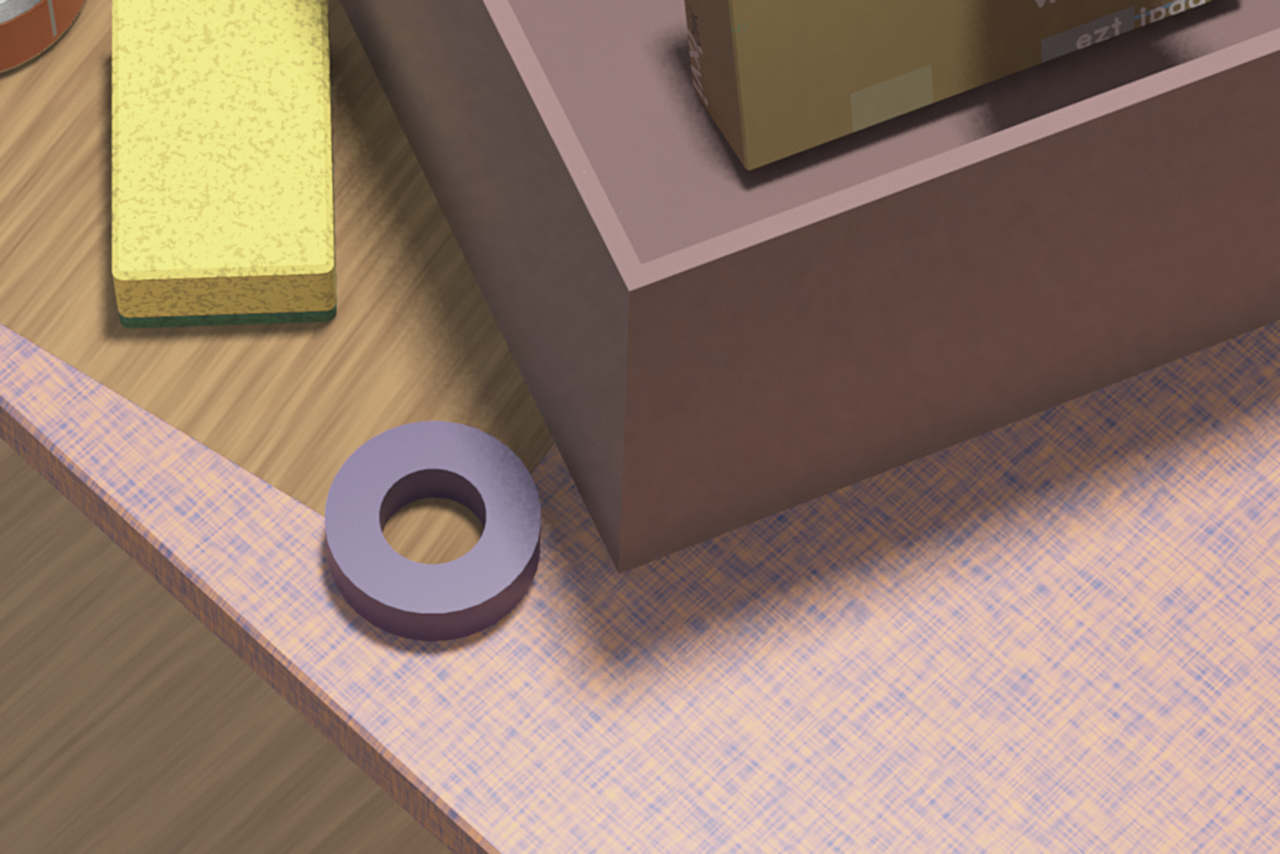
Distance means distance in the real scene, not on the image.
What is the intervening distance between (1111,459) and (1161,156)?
137 mm

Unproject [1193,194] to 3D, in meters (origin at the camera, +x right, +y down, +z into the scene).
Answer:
(0.159, -0.067, 1.386)

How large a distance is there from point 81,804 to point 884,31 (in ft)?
3.162

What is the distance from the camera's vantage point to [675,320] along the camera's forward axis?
1316mm

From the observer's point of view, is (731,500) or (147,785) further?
(147,785)

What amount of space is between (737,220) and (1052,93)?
0.111 metres

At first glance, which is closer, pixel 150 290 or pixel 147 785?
pixel 150 290

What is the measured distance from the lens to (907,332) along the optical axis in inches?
54.46

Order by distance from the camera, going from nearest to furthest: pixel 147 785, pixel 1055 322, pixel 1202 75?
1. pixel 1202 75
2. pixel 1055 322
3. pixel 147 785

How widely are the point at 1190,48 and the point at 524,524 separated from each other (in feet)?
0.907

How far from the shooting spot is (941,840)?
140.2cm

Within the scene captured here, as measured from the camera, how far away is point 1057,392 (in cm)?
146.2

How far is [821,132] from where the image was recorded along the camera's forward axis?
58.79 inches

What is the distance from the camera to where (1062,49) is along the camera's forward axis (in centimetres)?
151.2

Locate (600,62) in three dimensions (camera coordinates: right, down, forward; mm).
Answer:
(-12, -115, 1522)

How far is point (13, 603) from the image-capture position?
237.2cm

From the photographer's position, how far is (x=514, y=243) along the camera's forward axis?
55.57 inches
